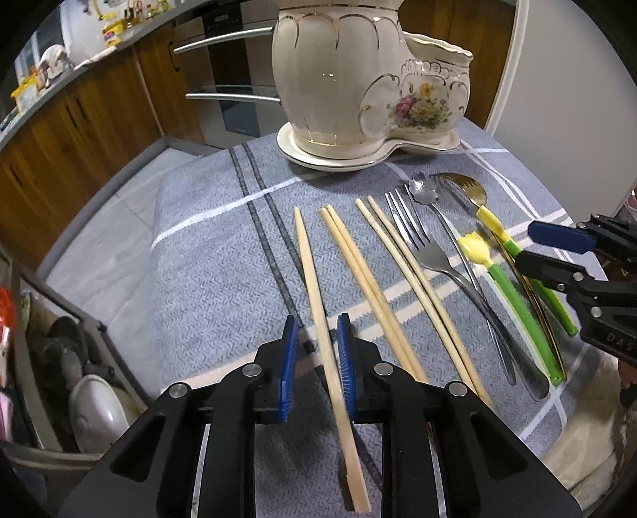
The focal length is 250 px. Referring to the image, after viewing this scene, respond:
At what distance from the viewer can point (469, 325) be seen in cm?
12.6

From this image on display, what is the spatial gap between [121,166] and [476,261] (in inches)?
61.40

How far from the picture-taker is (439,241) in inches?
6.30

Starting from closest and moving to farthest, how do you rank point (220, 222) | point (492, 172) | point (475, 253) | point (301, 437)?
1. point (301, 437)
2. point (475, 253)
3. point (220, 222)
4. point (492, 172)

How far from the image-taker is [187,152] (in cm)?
112.1

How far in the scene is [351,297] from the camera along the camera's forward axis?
13.9 cm

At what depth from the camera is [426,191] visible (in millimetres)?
177

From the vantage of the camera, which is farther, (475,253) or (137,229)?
(137,229)

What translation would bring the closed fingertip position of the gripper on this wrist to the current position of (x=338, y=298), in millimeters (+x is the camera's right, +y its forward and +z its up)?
(12, 9, 15)

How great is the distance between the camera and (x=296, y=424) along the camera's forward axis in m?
0.102

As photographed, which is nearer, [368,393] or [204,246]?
[368,393]

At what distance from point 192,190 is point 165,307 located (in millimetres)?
109

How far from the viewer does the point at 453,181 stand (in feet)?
0.564

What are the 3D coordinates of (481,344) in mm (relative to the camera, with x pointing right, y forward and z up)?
(99, 119, -49)

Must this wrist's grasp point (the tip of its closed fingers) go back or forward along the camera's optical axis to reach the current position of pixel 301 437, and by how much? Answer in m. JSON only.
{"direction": "back", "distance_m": 0.032}

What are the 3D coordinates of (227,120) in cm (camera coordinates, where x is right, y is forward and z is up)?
(-34.1, 76.0, 53.6)

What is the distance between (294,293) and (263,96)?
65.4 centimetres

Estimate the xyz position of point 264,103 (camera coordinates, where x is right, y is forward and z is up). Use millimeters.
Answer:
(-150, 570, 446)

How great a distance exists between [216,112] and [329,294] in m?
0.940

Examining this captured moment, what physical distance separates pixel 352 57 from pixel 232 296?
6.19 inches

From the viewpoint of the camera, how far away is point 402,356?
119 mm

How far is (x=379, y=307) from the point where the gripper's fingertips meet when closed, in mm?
36

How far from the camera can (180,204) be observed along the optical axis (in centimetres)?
18.3

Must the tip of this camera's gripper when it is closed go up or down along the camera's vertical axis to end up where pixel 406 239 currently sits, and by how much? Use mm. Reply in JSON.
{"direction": "up", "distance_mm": 51}

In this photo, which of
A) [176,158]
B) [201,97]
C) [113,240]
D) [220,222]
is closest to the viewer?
[220,222]

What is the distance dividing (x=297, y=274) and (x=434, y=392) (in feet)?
0.335
